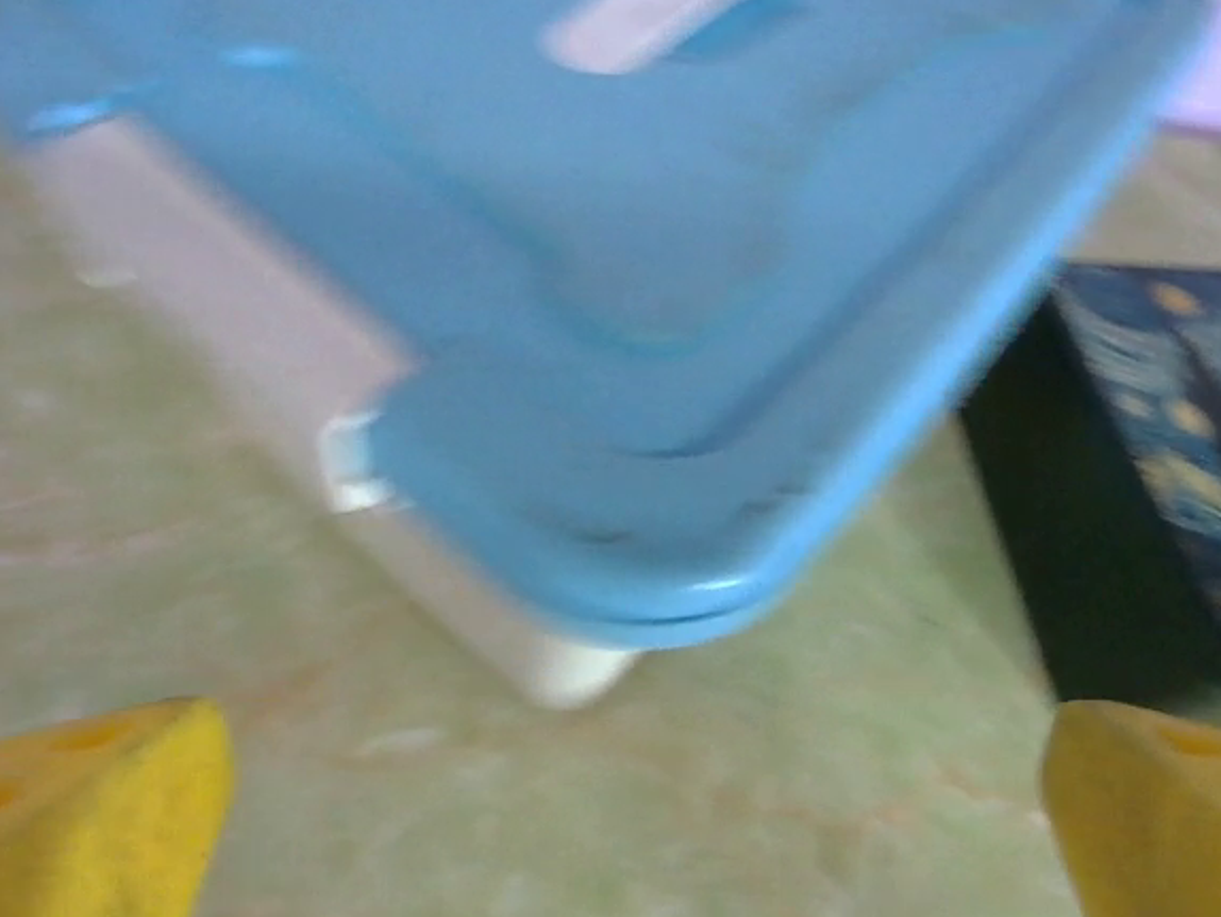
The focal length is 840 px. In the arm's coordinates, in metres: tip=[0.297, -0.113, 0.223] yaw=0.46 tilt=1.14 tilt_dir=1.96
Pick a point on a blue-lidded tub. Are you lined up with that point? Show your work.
Blue-lidded tub: at (647, 305)
Where the gripper would land if lowered vertically: (521, 904)
Offset right in the image ≈ 0.006 m
Offset up in the image ≈ 0.086 m
Image right, in the arm's axes = (cos(yaw), sin(yaw)) = (cos(0.46), sin(0.46)) = (0.896, 0.444)
Image up, in the arm's axes = (-sin(yaw), cos(yaw)) = (-0.444, 0.896)
Move = offset right × image right + offset up × image up = 0.006 × (0.896, 0.444) + 0.086 × (-0.444, 0.896) = (-0.033, 0.080) m
New position = tip + move = (0.297, -0.113) + (-0.033, 0.080) = (0.264, -0.033) m
Length of the move = √((-0.033)² + 0.080²) = 0.087 m
Lined up (within 0.02 m)? 0.087 ≥ 0.02, so no
